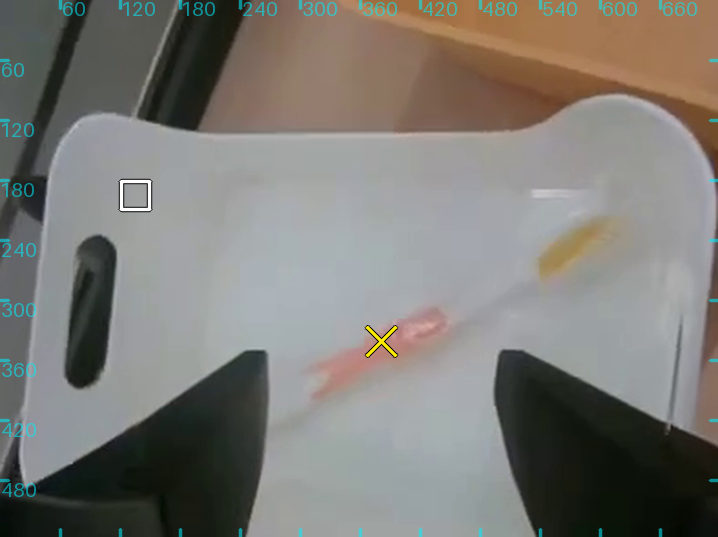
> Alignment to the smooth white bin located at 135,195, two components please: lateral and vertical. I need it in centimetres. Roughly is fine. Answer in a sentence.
To aim the arm at the smooth white bin located at 135,195, jog it 8 cm left and 1 cm up.
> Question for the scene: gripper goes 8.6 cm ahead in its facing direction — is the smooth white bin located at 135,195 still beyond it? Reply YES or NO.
YES.
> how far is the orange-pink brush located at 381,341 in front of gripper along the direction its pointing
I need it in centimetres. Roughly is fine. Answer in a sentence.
The forward offset of the orange-pink brush located at 381,341 from the gripper's fingertips along the gripper's pointing direction is 10 cm.
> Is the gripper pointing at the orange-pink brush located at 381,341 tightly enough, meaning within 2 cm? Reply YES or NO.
NO.
